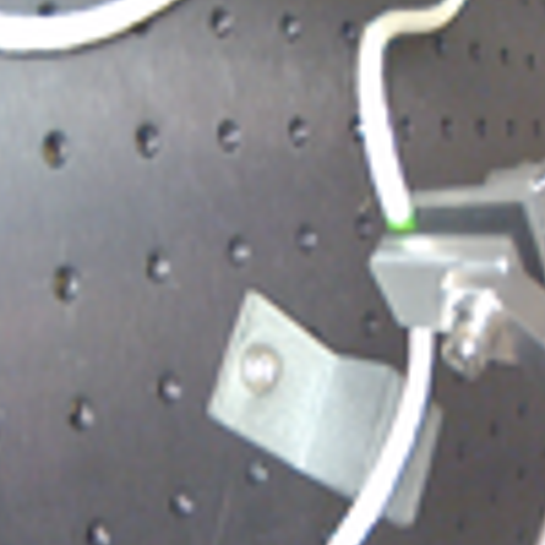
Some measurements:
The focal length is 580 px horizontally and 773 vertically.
Prompt: Tell me the distance between the camera and the spot at pixel (297, 291).
Response: About 17.4 cm.

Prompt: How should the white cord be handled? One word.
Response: Gently

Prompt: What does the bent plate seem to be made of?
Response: Silvery metal

Prompt: distance camera the spot at pixel (291, 198)
Response: About 17.2 cm.

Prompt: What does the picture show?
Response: A white cord passes through a grey clamp-like part in front of a dark surface with rows of holes, near a bent plate held by a round-headed fastener.

Prompt: How far is the spot at pixel (427, 504) from me, looking through this camera?
Response: That's 20.9 cm.

Prompt: Can you tell how far the bracket at (318, 400) is from the camera?
Response: Around 17.5 cm.

